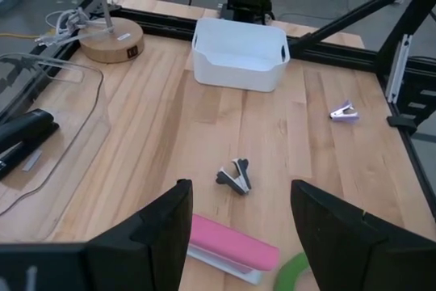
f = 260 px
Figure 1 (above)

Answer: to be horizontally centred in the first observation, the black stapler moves right.
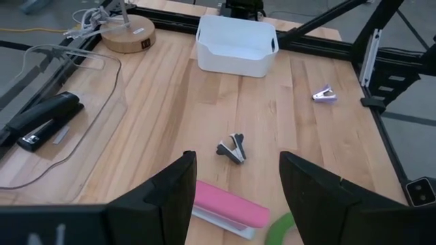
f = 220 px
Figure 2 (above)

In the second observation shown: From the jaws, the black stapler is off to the left as seen in the photo.
